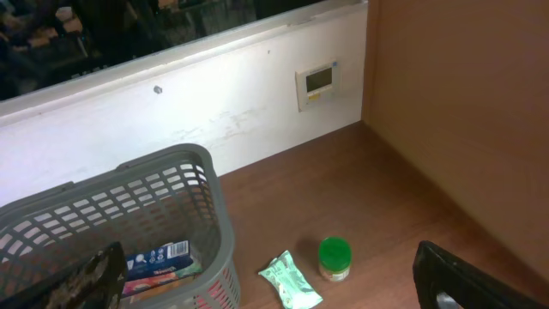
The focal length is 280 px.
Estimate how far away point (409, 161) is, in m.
0.796
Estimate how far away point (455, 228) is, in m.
0.639
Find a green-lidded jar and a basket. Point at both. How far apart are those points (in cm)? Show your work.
Green-lidded jar: at (334, 250), depth ≈ 55.8 cm
Basket: at (149, 205), depth ≈ 61.5 cm
Gap across the image ≈ 40.5 cm
Depth gap = 61.5 - 55.8 = 5.7 cm
Distance = sqrt(gap across the image^2 + depth gap^2) = sqrt(40.5^2 + 5.7^2) = 40.9 cm
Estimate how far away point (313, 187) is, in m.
0.781
